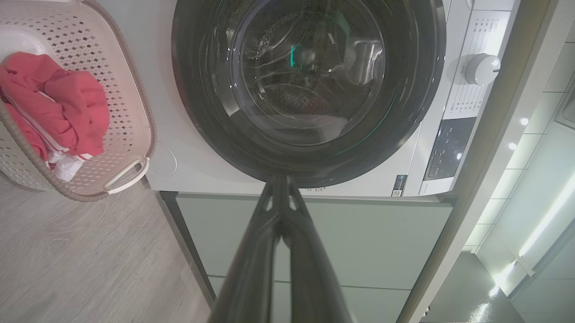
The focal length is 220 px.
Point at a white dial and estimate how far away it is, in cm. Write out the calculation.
Pixel: (480, 69)
Endpoints: (465, 66), (497, 72)
Size in the image = sqrt((497 - 465)**2 + (72 - 66)**2) = 33 px
Real size ~ 6.1 cm
Distance from the camera = focal length * real size / size in the image = 220 * 6.1 / 33 = 40.7 cm
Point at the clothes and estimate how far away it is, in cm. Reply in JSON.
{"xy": [59, 108], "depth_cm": 32.5}
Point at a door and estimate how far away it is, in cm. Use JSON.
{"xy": [310, 85], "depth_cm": 48.0}
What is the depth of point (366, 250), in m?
0.711
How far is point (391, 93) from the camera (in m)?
0.424
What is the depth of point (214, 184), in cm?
61.8
